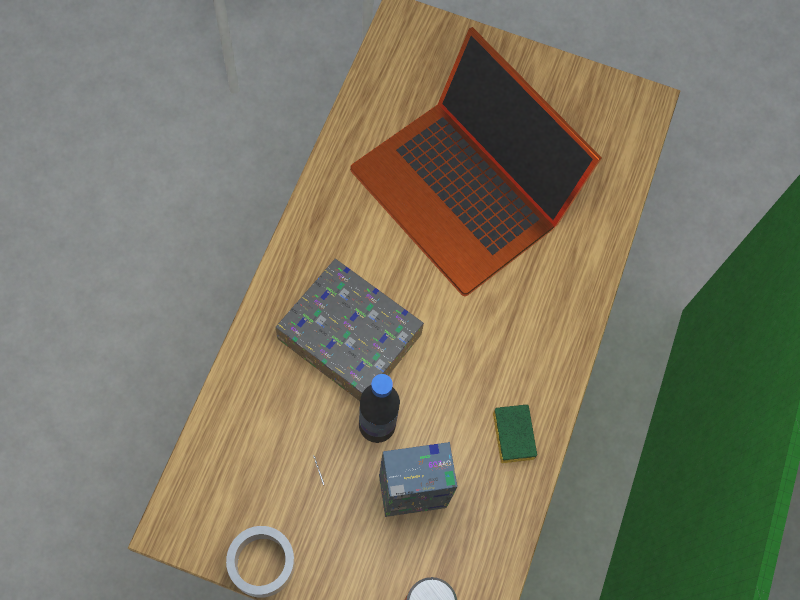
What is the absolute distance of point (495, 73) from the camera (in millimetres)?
1741

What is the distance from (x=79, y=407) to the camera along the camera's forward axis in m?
2.602

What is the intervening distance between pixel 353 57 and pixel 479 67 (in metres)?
1.321

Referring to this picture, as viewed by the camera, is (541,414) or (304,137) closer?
(541,414)

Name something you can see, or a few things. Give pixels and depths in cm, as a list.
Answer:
- sponge (514, 433): 166.2 cm

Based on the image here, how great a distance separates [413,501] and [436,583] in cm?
12.3

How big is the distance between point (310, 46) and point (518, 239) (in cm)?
145.2

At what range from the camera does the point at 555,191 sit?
5.812ft

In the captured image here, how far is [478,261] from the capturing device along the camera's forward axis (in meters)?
1.787

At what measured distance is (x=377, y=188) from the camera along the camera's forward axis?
5.998 ft

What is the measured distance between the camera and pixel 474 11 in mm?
3099

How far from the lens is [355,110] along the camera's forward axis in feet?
6.225

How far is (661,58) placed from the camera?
3.072 m

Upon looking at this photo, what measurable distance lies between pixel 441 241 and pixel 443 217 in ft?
0.152

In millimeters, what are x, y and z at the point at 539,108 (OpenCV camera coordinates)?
(229, -315, 1702)

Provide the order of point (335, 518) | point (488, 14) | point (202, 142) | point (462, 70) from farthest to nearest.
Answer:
point (488, 14)
point (202, 142)
point (462, 70)
point (335, 518)

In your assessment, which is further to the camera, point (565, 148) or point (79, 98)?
point (79, 98)

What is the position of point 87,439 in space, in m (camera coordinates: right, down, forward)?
(-0.777, 0.347, 2.573)
